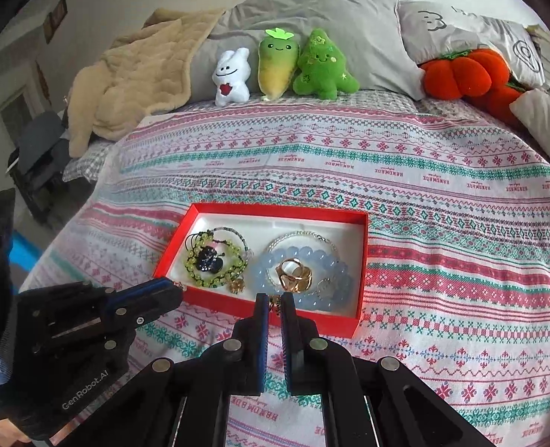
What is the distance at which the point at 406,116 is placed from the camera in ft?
1.09

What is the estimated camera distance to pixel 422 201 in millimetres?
251

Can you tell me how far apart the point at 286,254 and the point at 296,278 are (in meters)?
0.03

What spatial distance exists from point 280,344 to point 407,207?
0.21m

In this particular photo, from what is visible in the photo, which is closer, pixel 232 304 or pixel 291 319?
pixel 291 319

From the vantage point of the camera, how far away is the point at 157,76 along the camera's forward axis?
676 millimetres

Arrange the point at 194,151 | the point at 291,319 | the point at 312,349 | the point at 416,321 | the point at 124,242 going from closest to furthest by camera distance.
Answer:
the point at 312,349
the point at 291,319
the point at 416,321
the point at 124,242
the point at 194,151

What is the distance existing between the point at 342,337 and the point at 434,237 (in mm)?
147

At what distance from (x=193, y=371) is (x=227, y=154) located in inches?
15.00

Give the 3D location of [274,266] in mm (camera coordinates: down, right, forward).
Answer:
(36, 0, 193)

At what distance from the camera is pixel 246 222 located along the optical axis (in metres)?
0.23

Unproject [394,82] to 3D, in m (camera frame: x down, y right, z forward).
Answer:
(-0.421, 0.346, 0.519)

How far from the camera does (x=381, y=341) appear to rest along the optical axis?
158mm

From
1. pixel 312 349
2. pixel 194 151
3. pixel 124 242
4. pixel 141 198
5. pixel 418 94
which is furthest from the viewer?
pixel 418 94

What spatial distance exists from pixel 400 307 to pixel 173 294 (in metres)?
0.18

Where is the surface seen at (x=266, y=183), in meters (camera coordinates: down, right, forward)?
(-0.053, -0.011, 0.302)

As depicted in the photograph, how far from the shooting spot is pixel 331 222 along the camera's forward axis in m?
0.20

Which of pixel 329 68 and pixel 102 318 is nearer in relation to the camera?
pixel 102 318

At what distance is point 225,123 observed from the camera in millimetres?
439

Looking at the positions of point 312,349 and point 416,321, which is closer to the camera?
point 312,349

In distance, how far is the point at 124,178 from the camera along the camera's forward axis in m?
0.45

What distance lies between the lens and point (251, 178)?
0.32m

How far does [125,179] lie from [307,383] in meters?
0.52
